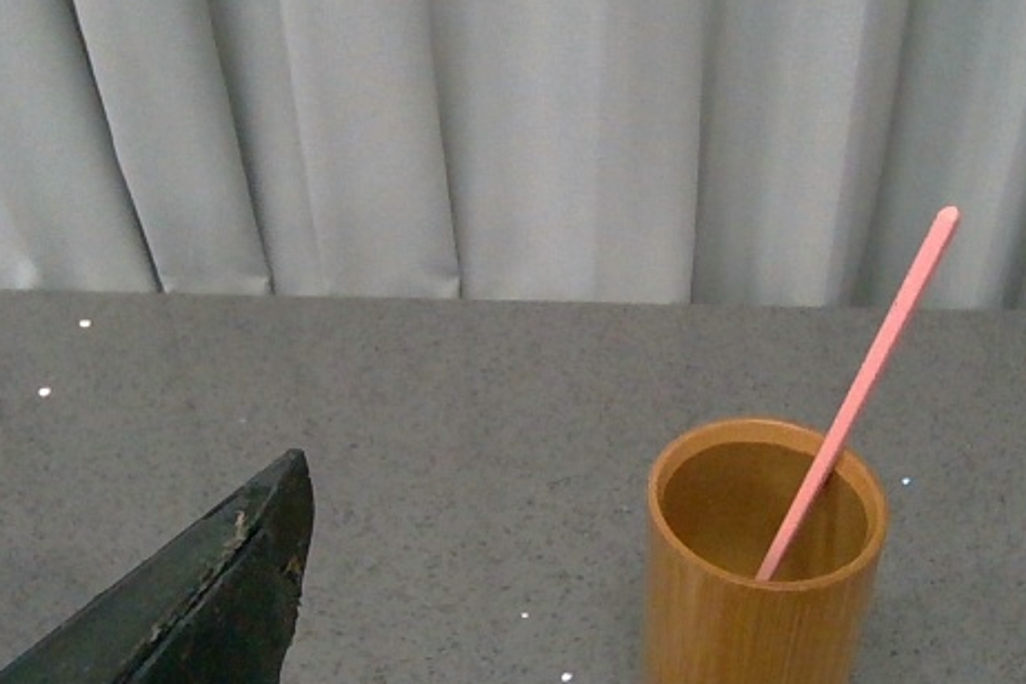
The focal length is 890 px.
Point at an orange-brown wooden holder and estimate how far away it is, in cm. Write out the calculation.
Position in the image: (749, 658)
Endpoints: (647, 605), (865, 612)
Size in the image = √((865 − 647)² + (612 − 605)²) = 218 px
True size ≈ 7.5 cm
Depth = focal length × true size / size in the image = 890 × 7.5 / 218 = 30.6 cm
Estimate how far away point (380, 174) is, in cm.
59.7
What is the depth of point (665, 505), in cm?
32.1
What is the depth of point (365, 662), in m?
0.395
